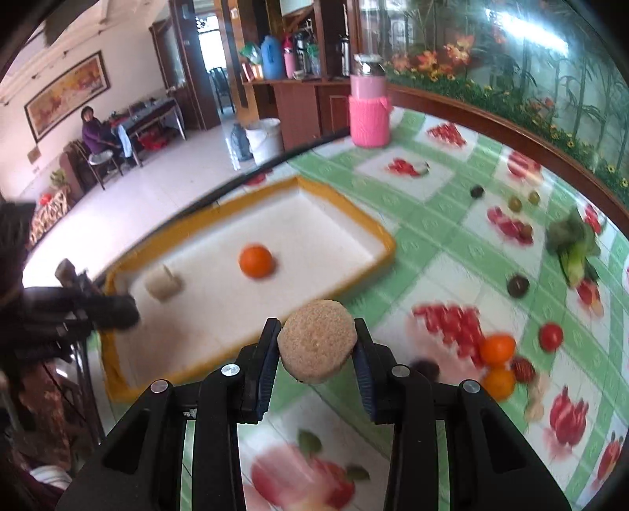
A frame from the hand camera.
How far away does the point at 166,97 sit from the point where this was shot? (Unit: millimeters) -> That's 3098 millimeters.
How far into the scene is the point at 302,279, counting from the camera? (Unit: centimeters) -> It's 24.3 centimeters away.
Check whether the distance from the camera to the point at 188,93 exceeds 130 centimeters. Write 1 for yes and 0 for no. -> 1
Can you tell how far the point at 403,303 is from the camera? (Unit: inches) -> Somewhere near 8.5 inches.
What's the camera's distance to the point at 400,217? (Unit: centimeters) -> Roughly 29.0 centimeters.
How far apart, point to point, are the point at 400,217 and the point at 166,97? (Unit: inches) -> I get 196.4 inches.
